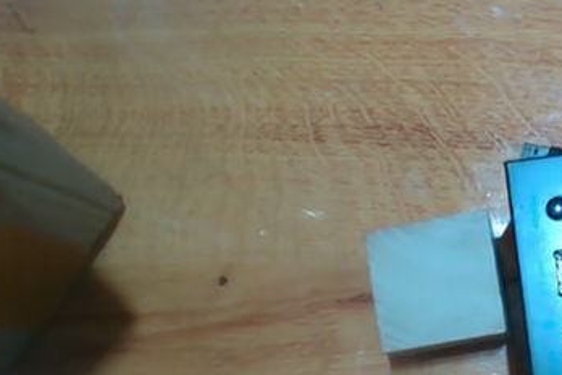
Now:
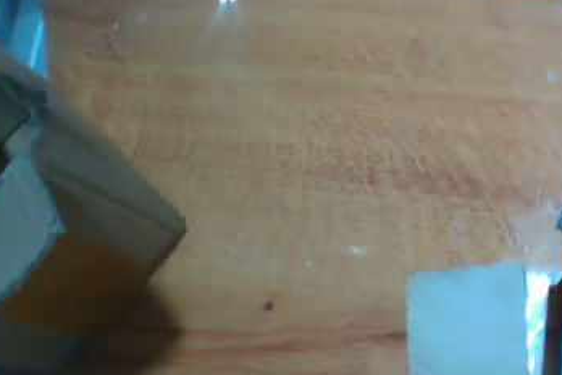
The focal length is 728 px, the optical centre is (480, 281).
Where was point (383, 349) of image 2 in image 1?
[350, 314]
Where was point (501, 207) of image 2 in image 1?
[458, 155]
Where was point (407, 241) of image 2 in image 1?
[364, 199]
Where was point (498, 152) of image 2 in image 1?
[449, 96]
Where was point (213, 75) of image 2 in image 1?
[133, 37]
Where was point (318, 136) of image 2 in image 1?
[256, 95]
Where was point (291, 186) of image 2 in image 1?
[233, 151]
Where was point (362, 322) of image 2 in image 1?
[325, 288]
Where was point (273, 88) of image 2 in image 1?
[200, 46]
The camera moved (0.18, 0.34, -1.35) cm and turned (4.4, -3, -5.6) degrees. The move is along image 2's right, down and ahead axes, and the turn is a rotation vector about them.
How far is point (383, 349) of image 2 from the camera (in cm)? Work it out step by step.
Same point in image 1: (350, 314)
Lens distortion: small
Without the rotation = (350, 314) rotated by (-4.4, 3, 5.6) degrees = (383, 359)
Shift in y = 359 − 349 = 10 px
Pixels from centre = 359 − 281 = 78 px
Depth = (focal length × move down − pixels from centre × move ahead) ÷ shift = (728 × 0.34 − 78 × (-1.35)) ÷ 10 = (247.52 − (-105.3)) ÷ 10 = 352.82 ÷ 10 = 35.3 cm
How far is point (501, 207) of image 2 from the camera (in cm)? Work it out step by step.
Same point in image 1: (458, 155)
Lens distortion: small
Without the rotation = (458, 155) rotated by (-4.4, 3, 5.6) degrees = (506, 212)
Shift in x = 506 − 501 = 5 px, too small to triangulate
Estimated depth ≈ 36.3 cm
